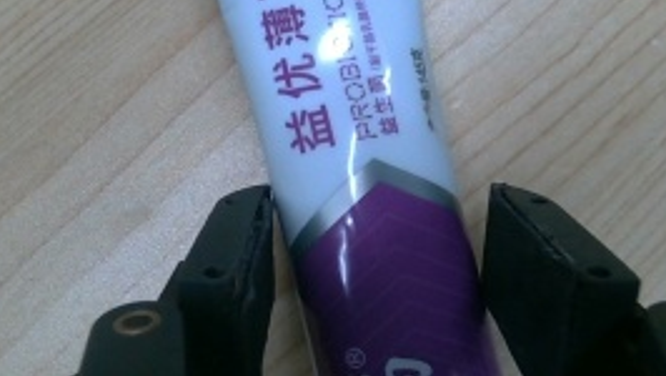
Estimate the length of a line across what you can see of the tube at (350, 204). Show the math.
True span ~ 3.3 cm
Edges: (282, 219), (453, 182)
Span in pixels = sqrt((453 - 282)**2 + (219 - 182)**2) = 175 px
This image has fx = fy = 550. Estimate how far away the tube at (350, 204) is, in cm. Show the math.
Depth = focal length * true span / span in pixels = 550 * 3.3 / 175 = 10.4 cm
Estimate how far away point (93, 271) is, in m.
0.117
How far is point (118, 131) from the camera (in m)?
0.118
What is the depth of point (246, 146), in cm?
11.7
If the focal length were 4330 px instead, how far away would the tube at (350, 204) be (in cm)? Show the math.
Depth = focal length * true span / span in pixels = 4330 * 3.3 / 175 = 81.7 cm
